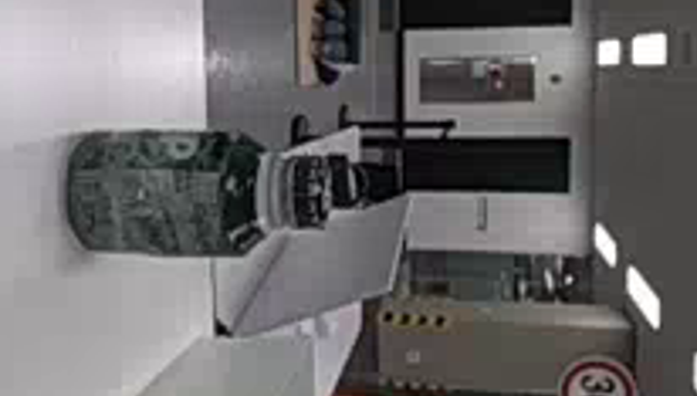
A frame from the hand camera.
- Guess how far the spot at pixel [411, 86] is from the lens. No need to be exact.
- 9.8 meters
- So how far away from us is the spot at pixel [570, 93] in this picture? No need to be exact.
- 9.5 meters
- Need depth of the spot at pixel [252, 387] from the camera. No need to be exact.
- 0.5 meters
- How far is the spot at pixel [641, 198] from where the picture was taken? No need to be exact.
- 7.1 meters
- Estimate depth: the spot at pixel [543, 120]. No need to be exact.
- 9.6 meters
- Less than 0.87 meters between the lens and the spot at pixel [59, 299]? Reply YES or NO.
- YES
